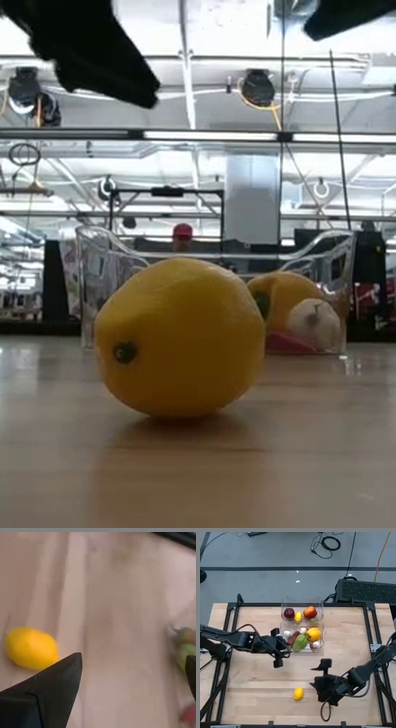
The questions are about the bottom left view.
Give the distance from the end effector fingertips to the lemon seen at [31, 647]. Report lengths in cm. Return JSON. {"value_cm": 15.6}
